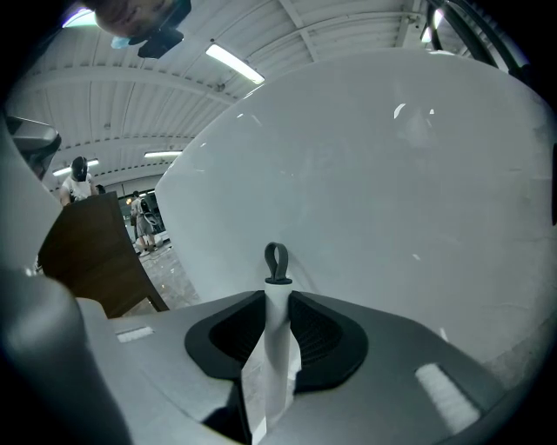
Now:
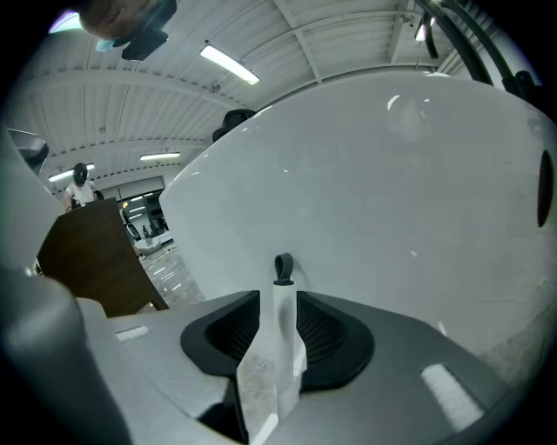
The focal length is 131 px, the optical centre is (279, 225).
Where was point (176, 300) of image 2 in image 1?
[174, 297]
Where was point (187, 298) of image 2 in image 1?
[185, 295]
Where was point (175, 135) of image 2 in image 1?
[180, 133]
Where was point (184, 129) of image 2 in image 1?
[188, 127]
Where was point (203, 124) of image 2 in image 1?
[207, 123]
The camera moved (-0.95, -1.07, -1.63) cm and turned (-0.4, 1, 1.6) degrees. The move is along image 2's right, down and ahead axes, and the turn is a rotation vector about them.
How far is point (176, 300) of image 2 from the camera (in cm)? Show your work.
In image 1: (174, 297)
Lens distortion: too large to triangulate
Depth: about 74.9 cm
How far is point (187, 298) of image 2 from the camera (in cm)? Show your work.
In image 1: (185, 295)
Lens distortion: too large to triangulate
Depth: about 74.7 cm
